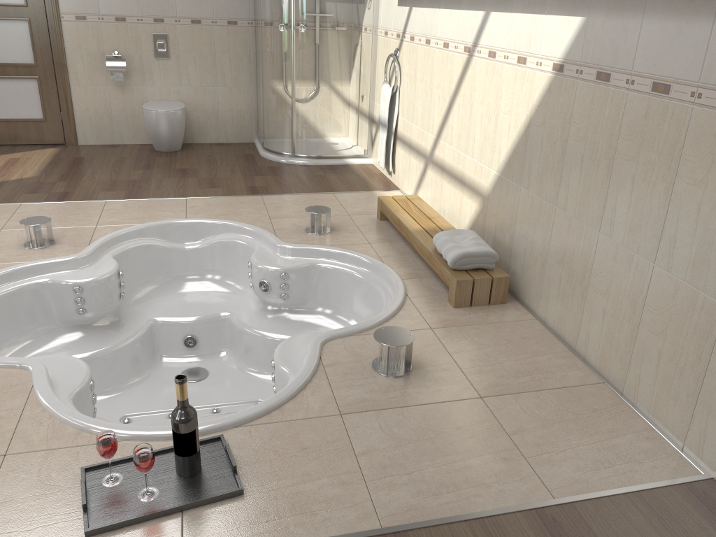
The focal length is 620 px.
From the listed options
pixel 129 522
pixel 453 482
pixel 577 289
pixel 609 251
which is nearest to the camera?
pixel 129 522

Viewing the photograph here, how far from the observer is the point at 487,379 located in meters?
2.26

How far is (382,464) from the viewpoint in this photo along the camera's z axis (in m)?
1.82

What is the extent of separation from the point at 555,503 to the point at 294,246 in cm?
202

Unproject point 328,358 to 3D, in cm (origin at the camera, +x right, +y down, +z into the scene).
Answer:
(-11, 34, 235)

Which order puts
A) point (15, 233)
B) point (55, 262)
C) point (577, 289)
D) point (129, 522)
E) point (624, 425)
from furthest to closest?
point (15, 233) > point (55, 262) > point (577, 289) > point (624, 425) > point (129, 522)

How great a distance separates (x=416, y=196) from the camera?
3.88m

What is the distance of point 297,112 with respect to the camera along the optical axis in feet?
16.3

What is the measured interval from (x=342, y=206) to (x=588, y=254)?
79.8 inches

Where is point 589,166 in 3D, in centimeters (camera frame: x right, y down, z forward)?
(86, -38, 231)

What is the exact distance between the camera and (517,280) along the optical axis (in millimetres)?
2899

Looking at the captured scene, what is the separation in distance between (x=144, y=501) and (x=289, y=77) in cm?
387

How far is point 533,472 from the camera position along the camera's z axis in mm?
1818

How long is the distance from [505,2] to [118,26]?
3600mm

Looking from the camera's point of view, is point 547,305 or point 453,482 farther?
point 547,305

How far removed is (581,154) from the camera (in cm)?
236

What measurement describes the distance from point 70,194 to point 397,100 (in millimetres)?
2318

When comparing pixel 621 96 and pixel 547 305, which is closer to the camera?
pixel 621 96

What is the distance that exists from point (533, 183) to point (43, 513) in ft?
7.13

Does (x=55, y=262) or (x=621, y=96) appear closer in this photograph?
(x=621, y=96)

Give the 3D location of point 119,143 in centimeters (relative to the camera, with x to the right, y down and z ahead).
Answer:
(-212, -111, 550)

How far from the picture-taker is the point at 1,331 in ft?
9.53

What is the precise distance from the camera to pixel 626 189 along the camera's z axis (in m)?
2.12
